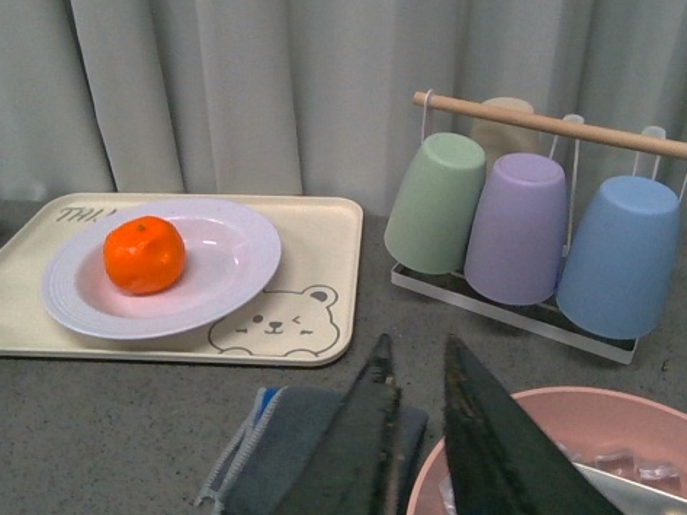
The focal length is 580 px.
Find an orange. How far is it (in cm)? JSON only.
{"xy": [144, 251], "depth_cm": 53.2}
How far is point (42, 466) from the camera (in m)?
0.404
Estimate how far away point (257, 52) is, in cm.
59.6
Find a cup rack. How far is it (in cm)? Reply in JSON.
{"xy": [541, 319], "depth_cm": 51.2}
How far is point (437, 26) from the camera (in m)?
0.593
